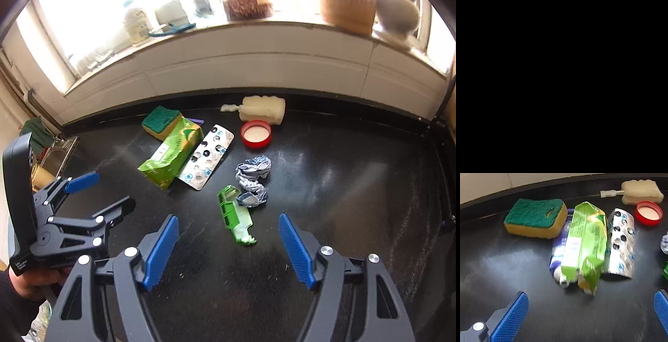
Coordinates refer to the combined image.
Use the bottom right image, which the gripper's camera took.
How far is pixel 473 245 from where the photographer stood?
11.00 inches

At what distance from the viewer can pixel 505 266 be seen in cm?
24.7

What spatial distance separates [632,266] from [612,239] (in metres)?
0.049

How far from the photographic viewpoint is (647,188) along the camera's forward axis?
257 mm

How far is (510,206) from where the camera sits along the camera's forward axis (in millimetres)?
307

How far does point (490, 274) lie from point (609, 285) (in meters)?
0.183

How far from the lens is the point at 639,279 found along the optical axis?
0.209 metres

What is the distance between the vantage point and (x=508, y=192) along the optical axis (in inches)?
11.19

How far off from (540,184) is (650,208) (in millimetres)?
214

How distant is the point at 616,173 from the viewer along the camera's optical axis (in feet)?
0.915

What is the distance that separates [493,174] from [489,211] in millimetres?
82

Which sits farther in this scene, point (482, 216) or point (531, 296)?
point (482, 216)

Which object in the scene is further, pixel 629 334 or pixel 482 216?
pixel 482 216

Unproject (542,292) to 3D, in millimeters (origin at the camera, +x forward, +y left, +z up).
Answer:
(219, 31, -48)

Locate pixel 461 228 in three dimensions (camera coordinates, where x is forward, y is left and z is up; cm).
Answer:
(31.2, 23.9, 6.1)

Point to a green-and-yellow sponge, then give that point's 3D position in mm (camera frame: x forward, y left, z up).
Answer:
[536, 217], at (247, 44, 62)

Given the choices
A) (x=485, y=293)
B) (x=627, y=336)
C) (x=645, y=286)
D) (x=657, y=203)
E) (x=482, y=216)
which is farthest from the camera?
(x=482, y=216)

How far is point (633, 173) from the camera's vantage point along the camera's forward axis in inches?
10.92
